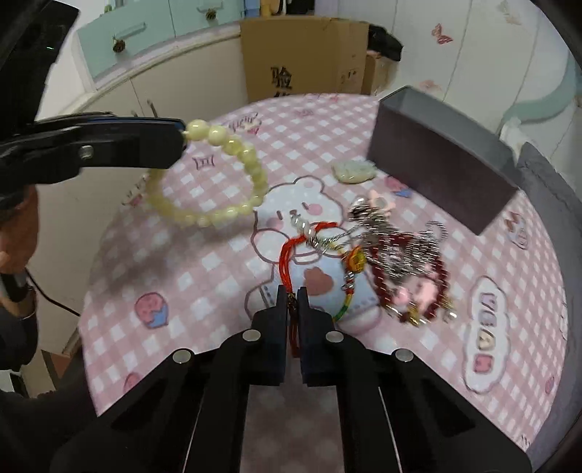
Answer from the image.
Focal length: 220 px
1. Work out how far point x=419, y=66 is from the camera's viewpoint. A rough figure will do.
83 cm.
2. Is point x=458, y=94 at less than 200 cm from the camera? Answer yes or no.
Yes.
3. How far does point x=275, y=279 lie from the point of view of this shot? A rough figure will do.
14 cm.
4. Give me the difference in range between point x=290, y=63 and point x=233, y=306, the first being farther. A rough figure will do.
52 cm.
